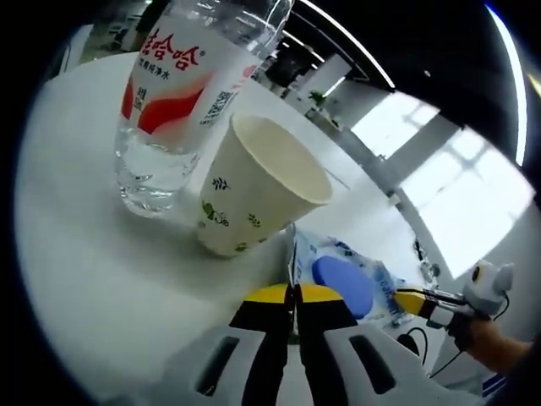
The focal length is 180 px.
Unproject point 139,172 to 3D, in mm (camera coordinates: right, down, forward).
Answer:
(-74, -17, 66)

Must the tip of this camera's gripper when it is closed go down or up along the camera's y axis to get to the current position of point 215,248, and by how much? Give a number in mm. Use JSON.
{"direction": "up", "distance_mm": 24}

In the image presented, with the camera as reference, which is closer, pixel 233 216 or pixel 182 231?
pixel 233 216

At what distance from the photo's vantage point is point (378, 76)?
346.0 centimetres

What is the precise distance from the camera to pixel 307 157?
119 millimetres

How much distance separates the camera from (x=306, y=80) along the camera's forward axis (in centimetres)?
428.9

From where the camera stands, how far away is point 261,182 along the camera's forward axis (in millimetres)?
69

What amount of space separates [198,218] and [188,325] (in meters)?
0.07

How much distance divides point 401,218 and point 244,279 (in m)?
1.39

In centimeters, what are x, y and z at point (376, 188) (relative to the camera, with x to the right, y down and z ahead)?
(59.3, -12.9, 109.6)

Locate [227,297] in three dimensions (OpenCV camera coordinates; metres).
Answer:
(-0.040, 0.059, 0.102)

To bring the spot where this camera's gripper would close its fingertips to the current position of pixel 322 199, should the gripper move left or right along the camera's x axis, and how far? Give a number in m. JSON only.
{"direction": "right", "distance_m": 0.021}

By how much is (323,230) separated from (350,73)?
241.08 inches

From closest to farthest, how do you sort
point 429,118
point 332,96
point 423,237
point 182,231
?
point 182,231, point 423,237, point 429,118, point 332,96

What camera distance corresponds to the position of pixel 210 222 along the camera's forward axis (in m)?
0.10

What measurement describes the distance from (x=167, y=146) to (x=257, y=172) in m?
0.04

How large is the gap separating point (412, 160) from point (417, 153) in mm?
163

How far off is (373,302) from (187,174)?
0.804ft

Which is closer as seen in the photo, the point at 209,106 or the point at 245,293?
the point at 209,106

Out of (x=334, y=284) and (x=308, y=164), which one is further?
(x=334, y=284)

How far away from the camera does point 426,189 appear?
6.652 feet

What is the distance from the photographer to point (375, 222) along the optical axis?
49.2 cm

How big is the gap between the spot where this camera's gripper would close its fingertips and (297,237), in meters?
0.06

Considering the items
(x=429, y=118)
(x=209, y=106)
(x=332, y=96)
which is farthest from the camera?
(x=332, y=96)

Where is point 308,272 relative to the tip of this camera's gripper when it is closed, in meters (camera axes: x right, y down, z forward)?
(0.022, 0.011, 0.037)

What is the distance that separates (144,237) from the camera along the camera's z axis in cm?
8.5

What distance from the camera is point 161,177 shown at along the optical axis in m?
0.07
